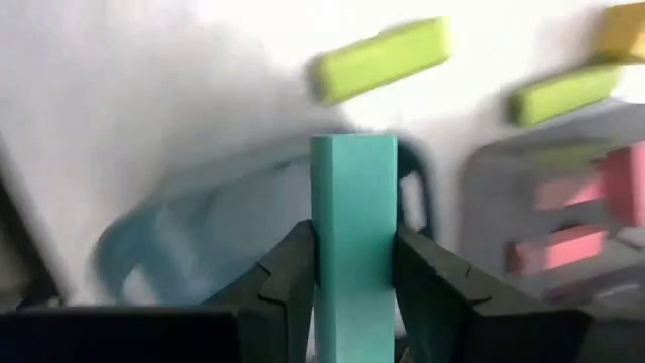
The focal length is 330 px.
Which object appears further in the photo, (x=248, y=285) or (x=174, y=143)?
(x=174, y=143)

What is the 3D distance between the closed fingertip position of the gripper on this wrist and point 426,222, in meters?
0.148

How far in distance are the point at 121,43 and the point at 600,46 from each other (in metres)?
0.291

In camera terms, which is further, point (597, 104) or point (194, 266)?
point (597, 104)

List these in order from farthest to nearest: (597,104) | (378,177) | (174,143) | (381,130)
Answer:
(597,104), (381,130), (174,143), (378,177)

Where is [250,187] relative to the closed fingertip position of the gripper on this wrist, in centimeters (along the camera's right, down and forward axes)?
(-5.4, -1.6, 8.8)

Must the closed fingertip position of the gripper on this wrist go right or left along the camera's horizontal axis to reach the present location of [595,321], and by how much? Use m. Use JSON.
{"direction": "right", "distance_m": 0.018}

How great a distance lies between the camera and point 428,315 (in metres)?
0.077

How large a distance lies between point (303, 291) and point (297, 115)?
13.1 centimetres

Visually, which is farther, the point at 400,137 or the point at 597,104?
the point at 597,104

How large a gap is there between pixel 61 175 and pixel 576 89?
313 mm

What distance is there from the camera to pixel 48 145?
0.536 feet

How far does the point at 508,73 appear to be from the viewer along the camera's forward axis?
0.213 meters

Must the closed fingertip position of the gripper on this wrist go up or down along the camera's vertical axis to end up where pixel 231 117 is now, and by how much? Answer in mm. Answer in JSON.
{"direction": "up", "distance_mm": 55}

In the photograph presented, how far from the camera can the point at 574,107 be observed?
0.719ft

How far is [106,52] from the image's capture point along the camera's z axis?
0.510 feet

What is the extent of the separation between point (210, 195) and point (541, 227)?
265 mm

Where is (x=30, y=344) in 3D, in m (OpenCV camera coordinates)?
(-0.033, 0.018, 0.036)

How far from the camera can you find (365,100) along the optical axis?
196 millimetres

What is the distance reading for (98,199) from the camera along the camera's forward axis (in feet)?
0.586

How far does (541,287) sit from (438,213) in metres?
0.154

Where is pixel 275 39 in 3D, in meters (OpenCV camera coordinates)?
(-0.025, -0.075, 0.172)

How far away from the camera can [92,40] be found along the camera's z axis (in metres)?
0.152

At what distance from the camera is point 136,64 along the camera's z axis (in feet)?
0.526

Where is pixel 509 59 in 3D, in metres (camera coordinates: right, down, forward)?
(0.121, -0.080, 0.210)

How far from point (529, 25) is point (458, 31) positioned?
0.169 feet

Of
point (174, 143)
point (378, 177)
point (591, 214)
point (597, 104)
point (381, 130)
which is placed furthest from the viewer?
point (591, 214)
